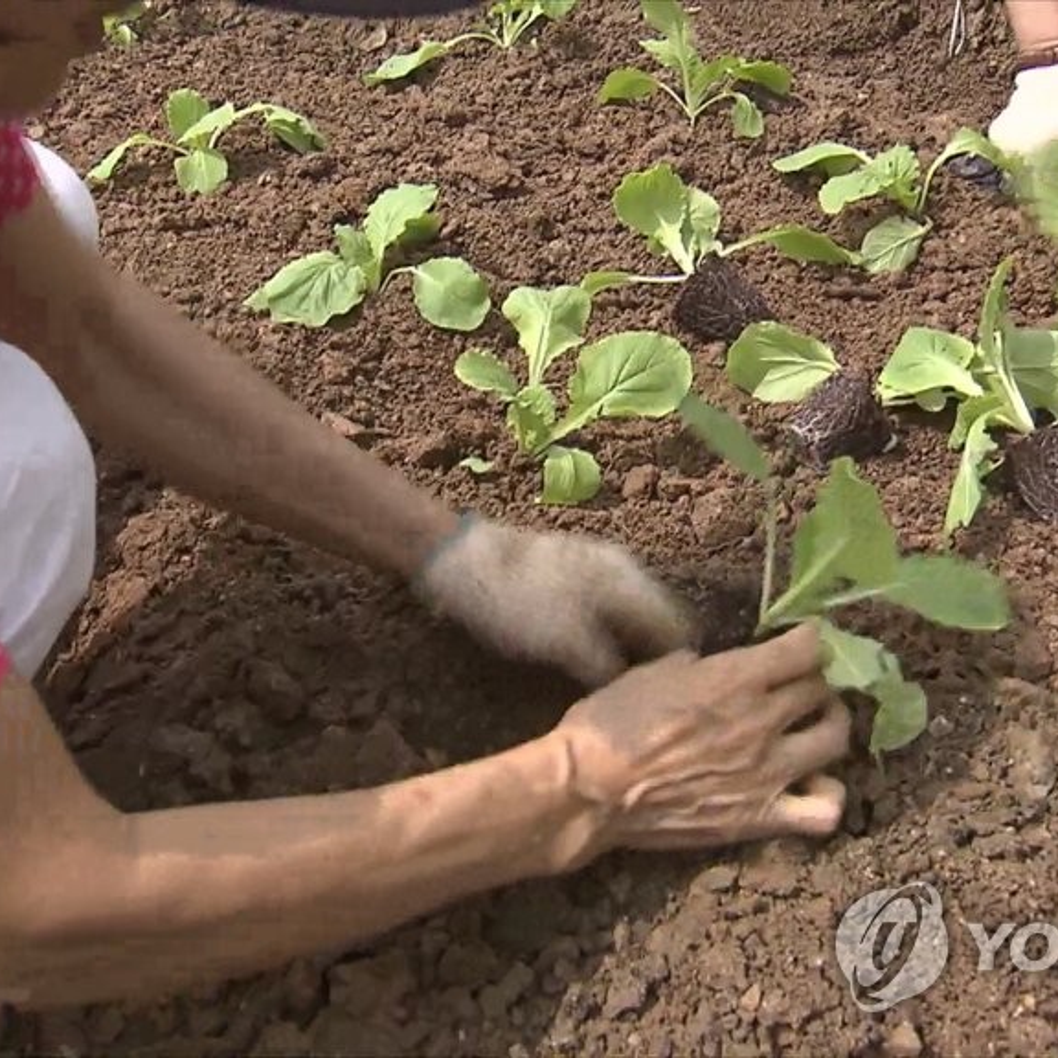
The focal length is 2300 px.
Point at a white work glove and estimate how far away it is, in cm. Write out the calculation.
Position in the image: (553, 599)
Endpoints: (425, 562), (691, 638)
Span in pixels = sqrt((691 - 425)^2 + (638 - 562)^2) = 277 px
True span ≈ 13.0 cm
Depth = focal length * true span / span in pixels = 2300 * 13.0 / 277 = 107.9 cm
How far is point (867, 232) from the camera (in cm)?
139.1
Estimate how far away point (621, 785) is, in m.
0.96
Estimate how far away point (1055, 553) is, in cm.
115.9
